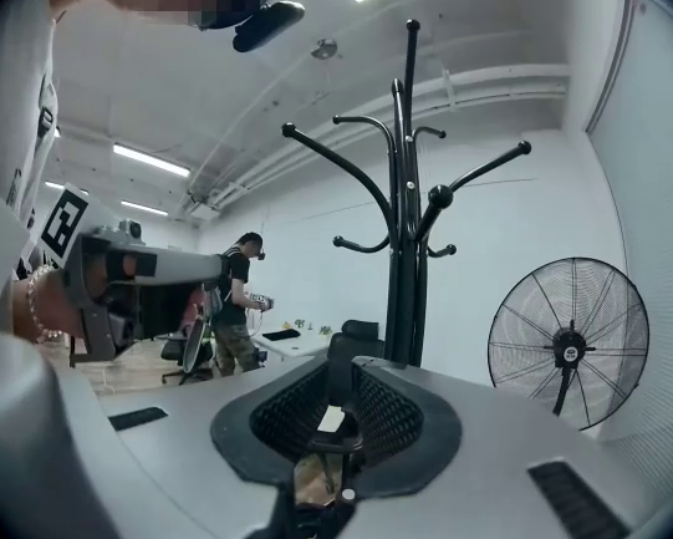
**Question:** Let me know the depth of the spot at pixel (173, 276). Report lengths in metres.
**Answer:** 0.13

**Question:** Guess how far the spot at pixel (356, 153) is from the lens. Report lengths in metres.
**Answer:** 1.96

**Question:** Which one is more distant from the lens: the spot at pixel (360, 137) or the spot at pixel (365, 156)?
**Answer:** spot at pixel (365, 156)

**Question:** How far away does the spot at pixel (215, 135) sit from the point where this was shot, in metres?
**Answer:** 2.30

**Question:** Give the depth of the spot at pixel (296, 308) relative to the camera. Report lengths in metres.
**Answer:** 2.19

**Question:** Compute the depth of the spot at pixel (280, 105) in camera coordinates. Report lengths in metres.
**Answer:** 1.98

**Question:** Between the spot at pixel (173, 276) and the spot at pixel (296, 308), how far is it, in metres?
**Answer:** 2.14

